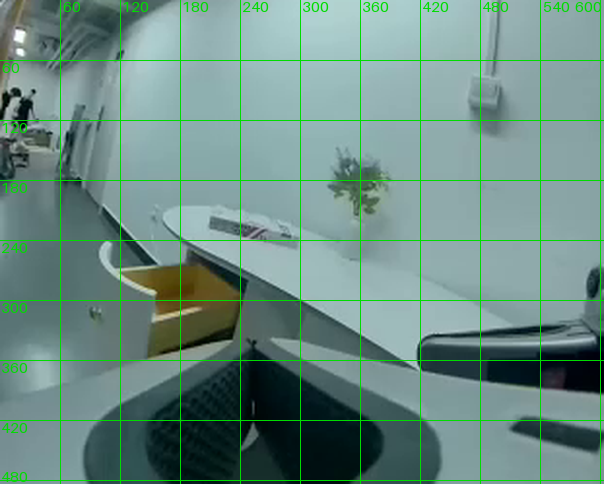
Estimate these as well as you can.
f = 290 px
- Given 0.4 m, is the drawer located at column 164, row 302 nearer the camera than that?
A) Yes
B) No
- B)
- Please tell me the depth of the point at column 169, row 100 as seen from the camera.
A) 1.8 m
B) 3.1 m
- A)
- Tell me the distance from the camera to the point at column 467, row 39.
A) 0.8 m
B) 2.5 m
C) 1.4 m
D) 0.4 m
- A)
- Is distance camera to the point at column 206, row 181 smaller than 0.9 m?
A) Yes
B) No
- B)
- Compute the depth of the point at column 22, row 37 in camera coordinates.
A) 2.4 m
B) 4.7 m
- A)
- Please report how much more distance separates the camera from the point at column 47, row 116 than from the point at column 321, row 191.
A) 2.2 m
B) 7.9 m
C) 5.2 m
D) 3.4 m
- A)
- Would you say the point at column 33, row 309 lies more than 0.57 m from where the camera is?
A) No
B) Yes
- B)
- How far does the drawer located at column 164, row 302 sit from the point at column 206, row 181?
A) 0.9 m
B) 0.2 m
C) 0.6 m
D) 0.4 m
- A)
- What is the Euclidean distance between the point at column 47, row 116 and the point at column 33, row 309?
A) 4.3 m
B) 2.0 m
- A)
